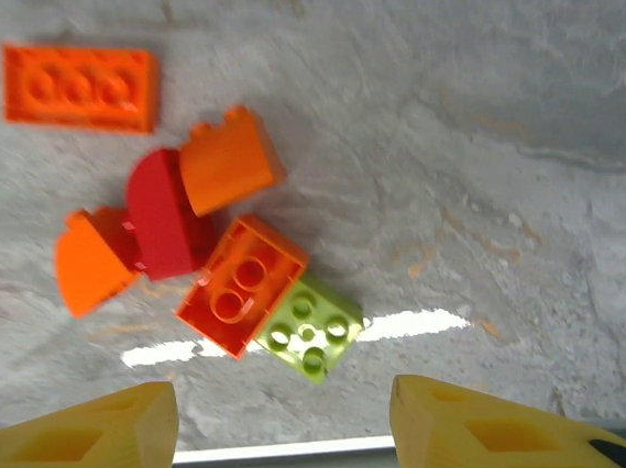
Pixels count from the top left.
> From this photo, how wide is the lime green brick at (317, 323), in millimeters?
The lime green brick at (317, 323): about 30 millimeters.
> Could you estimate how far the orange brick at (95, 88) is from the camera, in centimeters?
I'd say 17.2 centimeters.
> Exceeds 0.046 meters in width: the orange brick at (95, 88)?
no
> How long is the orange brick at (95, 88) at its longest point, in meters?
Looks like 0.065 meters.
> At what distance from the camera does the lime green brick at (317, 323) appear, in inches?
About 6.5 inches from the camera.
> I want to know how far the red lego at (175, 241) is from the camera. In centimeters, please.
I'd estimate 15.5 centimeters.
